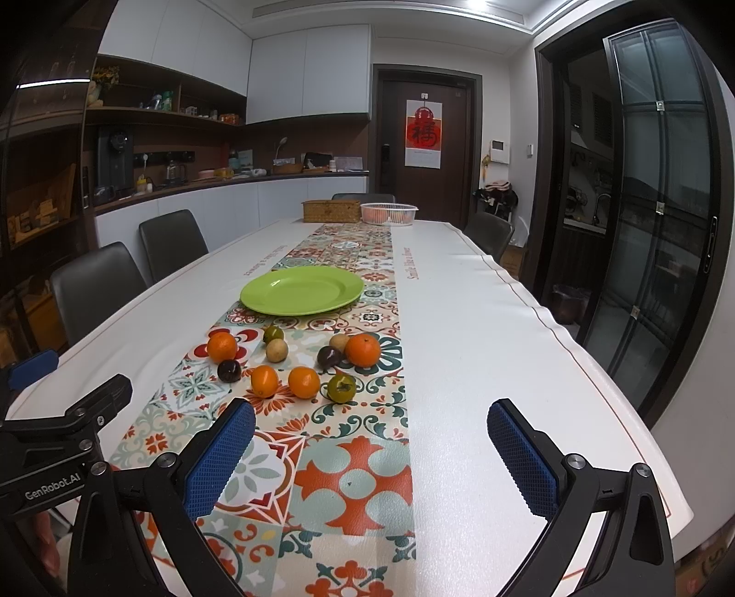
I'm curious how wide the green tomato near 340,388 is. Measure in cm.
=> Around 2.7 centimetres, I'd say.
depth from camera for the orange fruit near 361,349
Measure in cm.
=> 31.1 centimetres or so.
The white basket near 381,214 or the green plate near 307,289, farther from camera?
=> Looks like the white basket.
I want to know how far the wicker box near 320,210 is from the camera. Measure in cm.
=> About 119.7 centimetres.
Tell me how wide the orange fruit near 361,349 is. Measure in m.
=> It's about 0.040 metres across.
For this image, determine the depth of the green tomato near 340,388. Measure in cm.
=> Its depth is about 26.2 centimetres.
